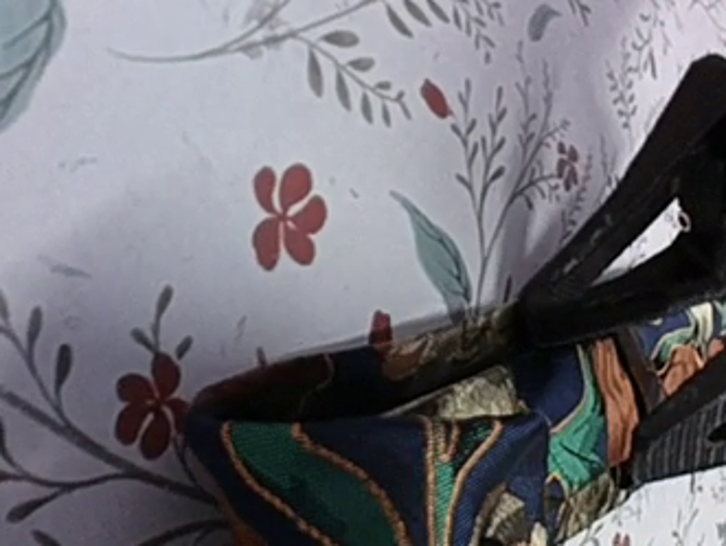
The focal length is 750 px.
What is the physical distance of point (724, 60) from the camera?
0.158 meters

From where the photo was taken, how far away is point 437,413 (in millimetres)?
129

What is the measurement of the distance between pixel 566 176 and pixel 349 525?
0.143 m

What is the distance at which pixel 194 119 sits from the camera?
0.099m

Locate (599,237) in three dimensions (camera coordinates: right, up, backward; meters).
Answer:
(0.050, 0.007, -0.154)

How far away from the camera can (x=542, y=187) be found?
179 mm

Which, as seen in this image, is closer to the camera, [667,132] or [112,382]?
[112,382]

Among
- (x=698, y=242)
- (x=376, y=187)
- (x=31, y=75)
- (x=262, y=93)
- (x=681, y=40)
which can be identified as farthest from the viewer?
(x=681, y=40)

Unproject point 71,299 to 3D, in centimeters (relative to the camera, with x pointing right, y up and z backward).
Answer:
(-3.4, -0.4, -8.4)

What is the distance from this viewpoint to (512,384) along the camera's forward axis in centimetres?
14.9

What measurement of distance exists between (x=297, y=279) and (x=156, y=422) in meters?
0.032

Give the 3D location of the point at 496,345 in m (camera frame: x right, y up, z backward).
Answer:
(0.028, -0.015, -0.154)

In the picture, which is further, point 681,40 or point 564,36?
point 681,40

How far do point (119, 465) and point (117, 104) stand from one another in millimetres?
45

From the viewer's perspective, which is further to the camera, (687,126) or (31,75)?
(687,126)

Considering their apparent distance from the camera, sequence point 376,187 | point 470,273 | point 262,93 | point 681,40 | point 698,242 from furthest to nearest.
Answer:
1. point 681,40
2. point 698,242
3. point 470,273
4. point 376,187
5. point 262,93

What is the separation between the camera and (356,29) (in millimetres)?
126

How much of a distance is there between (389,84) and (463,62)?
29 millimetres

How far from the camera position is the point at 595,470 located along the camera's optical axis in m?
0.162

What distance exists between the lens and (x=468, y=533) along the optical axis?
7.3 cm

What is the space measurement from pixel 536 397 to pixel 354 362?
0.049 metres

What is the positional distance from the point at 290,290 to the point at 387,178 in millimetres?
31

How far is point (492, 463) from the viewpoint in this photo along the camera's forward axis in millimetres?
79
